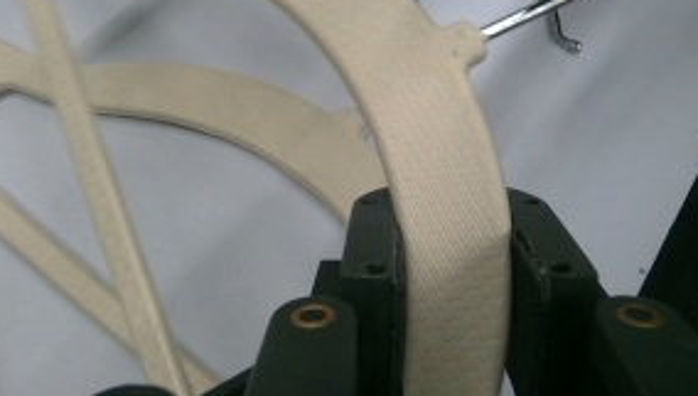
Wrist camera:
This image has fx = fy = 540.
the surface at [87, 40] distance from lens	15 cm.
the surface at [325, 306] camera range	7 cm.
lens-to-surface at [568, 55] distance	16 cm.
the surface at [627, 328] depth estimate	6 cm.
the surface at [495, 200] vs the surface at [259, 335] closest	The surface at [495, 200].
the surface at [190, 40] camera range	15 cm.
the surface at [259, 335] to the surface at [87, 40] dist	9 cm.
